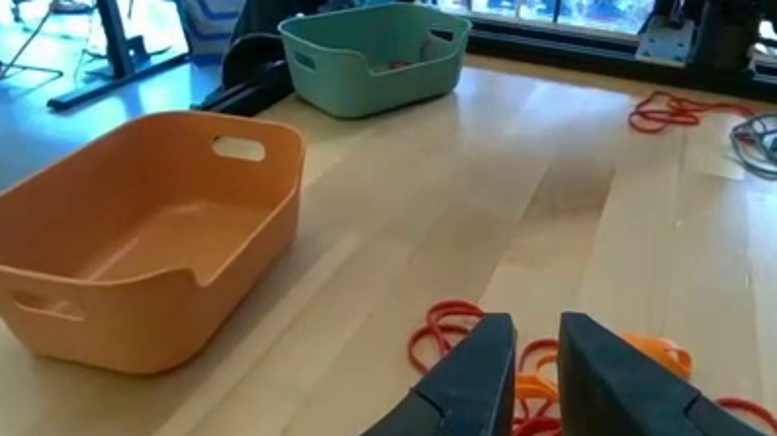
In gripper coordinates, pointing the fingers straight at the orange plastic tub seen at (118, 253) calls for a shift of 20.0 cm left and 6.9 cm down.
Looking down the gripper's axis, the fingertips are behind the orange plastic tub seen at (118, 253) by 21.4 cm.
